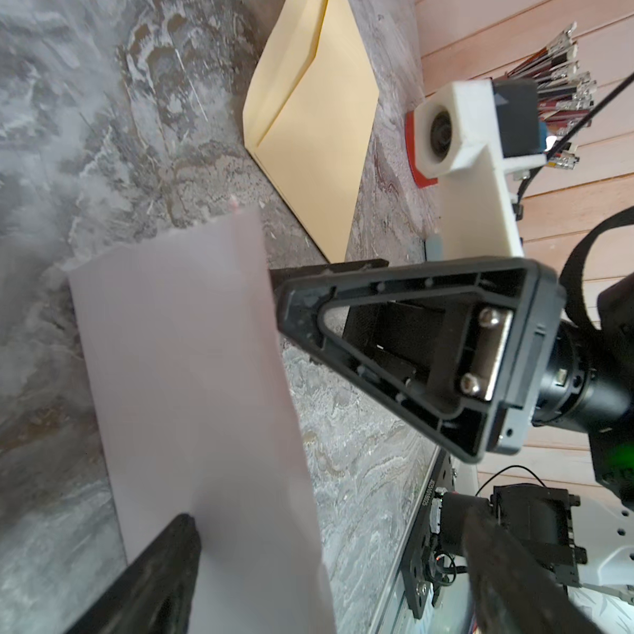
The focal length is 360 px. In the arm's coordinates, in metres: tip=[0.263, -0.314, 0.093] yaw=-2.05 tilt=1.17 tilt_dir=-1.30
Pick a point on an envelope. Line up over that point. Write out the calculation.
Envelope: at (311, 93)
Going straight down, the gripper lands at: (156, 491)
Error right in the picture ≈ 0.084 m
Error up in the picture ≈ 0.225 m
Picture right, in the arm's axes = (cos(yaw), sin(yaw)) = (cos(-2.05), sin(-2.05)) = (-0.461, -0.887)
Picture up, in the arm's axes = (-sin(yaw), cos(yaw)) = (0.887, -0.461)
Move = error right * picture right + error up * picture up = 0.084 * (-0.461, -0.887) + 0.225 * (0.887, -0.461) = (0.161, -0.178) m
Goal = tip + move = (0.263, -0.314) + (0.161, -0.178) = (0.424, -0.492) m
Distance to move = sqrt(0.161^2 + (-0.178)^2) = 0.240 m
Lined up already (within 0.02 m)? 0.240 >= 0.02, so no
